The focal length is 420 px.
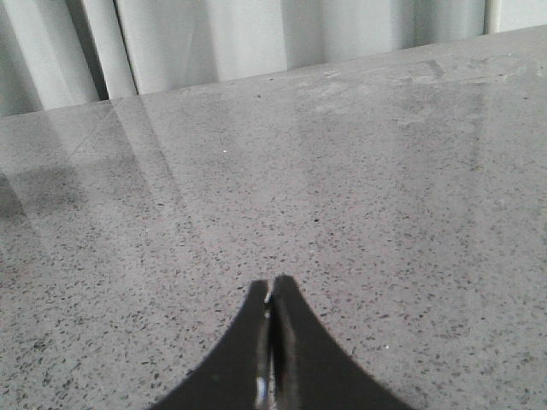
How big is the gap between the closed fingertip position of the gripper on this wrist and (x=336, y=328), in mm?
88

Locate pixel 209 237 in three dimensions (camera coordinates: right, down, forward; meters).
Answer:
(-0.040, 0.028, 0.276)

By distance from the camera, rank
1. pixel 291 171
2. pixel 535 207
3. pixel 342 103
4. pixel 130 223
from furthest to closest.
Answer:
pixel 342 103 → pixel 291 171 → pixel 130 223 → pixel 535 207

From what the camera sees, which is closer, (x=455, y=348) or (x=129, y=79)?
(x=455, y=348)

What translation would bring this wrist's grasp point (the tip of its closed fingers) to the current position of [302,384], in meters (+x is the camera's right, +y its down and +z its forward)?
(0.002, -0.002, -0.050)

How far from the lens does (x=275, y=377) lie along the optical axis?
98mm

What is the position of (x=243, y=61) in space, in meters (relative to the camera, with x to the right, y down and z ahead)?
(-0.042, -0.202, 0.640)

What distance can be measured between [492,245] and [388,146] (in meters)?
0.145

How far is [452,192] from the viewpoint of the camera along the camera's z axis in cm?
27.7

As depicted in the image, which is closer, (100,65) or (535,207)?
(535,207)

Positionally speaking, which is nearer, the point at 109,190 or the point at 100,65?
the point at 109,190

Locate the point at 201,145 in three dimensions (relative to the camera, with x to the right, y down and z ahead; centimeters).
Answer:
(-7.0, -5.0, 42.3)

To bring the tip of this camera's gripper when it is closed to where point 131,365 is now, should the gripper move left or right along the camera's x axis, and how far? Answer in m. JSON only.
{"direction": "left", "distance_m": 0.067}

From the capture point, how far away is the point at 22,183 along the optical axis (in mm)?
408

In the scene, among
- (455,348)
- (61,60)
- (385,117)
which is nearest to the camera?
(455,348)

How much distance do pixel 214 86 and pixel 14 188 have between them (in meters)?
0.307

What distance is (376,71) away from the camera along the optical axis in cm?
55.6

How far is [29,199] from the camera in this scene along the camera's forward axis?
0.372 metres

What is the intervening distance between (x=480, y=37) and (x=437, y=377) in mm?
599

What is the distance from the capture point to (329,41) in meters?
0.644

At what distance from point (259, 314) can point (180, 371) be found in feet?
0.380

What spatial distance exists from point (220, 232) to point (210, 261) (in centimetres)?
3.0

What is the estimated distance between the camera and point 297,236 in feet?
0.859

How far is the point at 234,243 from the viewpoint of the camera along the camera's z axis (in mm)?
265

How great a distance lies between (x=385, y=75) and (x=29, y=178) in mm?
419

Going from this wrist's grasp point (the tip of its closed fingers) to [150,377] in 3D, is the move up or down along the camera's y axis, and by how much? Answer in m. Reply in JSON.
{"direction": "down", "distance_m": 0.049}

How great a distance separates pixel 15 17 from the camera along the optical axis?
586 millimetres
